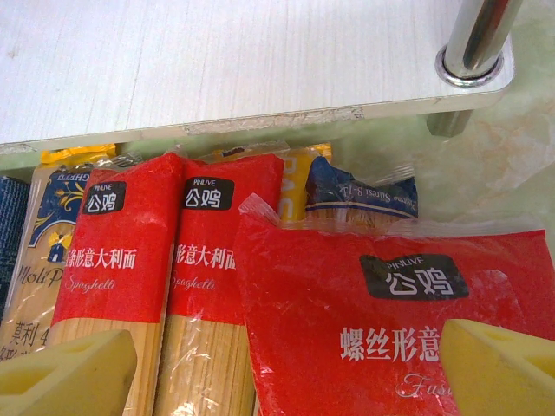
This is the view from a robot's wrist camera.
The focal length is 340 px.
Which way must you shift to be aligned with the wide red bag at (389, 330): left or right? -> right
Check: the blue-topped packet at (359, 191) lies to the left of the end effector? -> no
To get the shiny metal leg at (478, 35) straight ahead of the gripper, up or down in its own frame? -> up
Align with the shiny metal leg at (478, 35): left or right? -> right
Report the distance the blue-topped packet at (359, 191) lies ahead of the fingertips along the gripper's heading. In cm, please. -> 11.7
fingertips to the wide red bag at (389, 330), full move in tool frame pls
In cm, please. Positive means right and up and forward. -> [4.5, -3.4, 3.8]
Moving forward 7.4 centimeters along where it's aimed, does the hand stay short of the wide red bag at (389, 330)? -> no
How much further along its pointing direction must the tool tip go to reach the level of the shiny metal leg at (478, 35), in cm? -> 9.9
